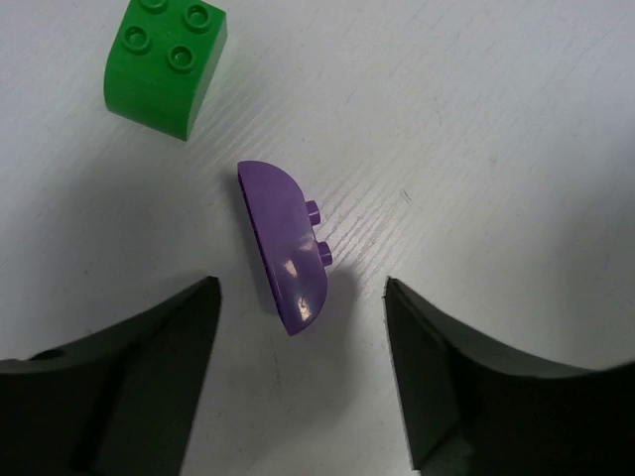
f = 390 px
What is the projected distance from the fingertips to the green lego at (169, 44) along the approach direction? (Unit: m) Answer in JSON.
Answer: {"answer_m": 0.061}
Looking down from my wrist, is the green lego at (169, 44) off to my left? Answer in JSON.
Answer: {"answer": true}
